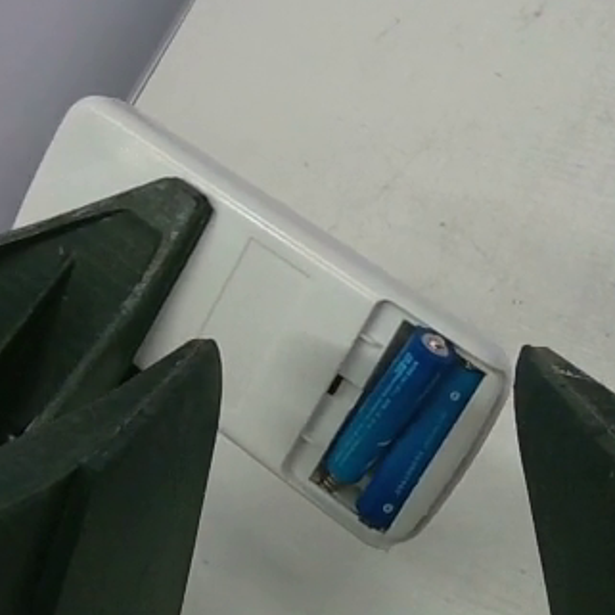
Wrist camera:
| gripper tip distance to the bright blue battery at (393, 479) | 3 cm |
